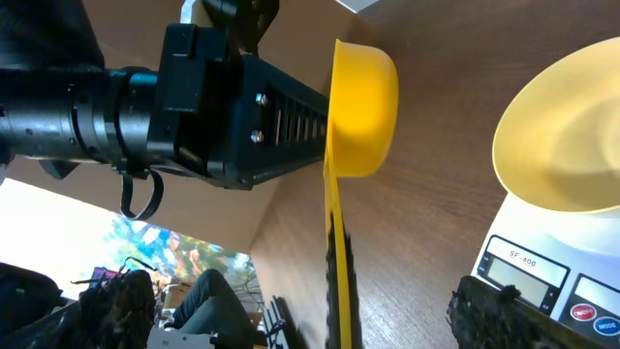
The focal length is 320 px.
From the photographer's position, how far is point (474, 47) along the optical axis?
0.437 metres

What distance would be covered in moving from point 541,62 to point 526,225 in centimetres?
19.2

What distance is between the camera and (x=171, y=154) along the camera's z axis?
0.137 metres

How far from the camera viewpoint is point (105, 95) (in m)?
0.162

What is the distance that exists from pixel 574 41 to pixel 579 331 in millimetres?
273

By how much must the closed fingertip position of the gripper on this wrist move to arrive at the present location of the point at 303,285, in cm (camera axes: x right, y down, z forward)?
(-0.7, 18.2, 51.7)

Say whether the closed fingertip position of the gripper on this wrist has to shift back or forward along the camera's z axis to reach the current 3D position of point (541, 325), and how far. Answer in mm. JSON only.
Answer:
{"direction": "back", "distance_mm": 31}

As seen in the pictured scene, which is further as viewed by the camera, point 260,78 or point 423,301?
point 423,301

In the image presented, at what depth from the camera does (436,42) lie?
0.522 meters

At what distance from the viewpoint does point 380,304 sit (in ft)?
1.361

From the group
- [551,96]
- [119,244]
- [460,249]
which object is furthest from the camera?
[119,244]

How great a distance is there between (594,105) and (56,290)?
54.9 cm

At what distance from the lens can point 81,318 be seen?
0.216 feet

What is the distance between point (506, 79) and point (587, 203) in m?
0.206

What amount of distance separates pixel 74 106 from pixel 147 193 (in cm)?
79.9

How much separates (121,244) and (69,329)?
2.730 meters

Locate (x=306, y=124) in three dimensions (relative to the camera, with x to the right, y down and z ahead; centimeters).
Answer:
(0.0, -2.8, 17.7)

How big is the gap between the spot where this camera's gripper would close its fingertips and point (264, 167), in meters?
0.083

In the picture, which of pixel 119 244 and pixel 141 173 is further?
pixel 119 244

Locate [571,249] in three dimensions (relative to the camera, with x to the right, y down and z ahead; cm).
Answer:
(19.6, 5.6, 23.1)

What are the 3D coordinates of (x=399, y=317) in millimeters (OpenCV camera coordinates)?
(111, 173, 378)

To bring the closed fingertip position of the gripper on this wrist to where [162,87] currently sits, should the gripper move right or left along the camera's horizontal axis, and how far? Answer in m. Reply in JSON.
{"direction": "left", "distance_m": 0.065}

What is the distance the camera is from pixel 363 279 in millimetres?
461

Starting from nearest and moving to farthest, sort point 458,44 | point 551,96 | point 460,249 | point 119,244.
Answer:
point 551,96, point 460,249, point 458,44, point 119,244

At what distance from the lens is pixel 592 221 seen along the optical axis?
0.699 feet

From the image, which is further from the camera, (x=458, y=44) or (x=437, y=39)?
(x=437, y=39)

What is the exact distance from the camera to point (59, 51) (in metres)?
0.157
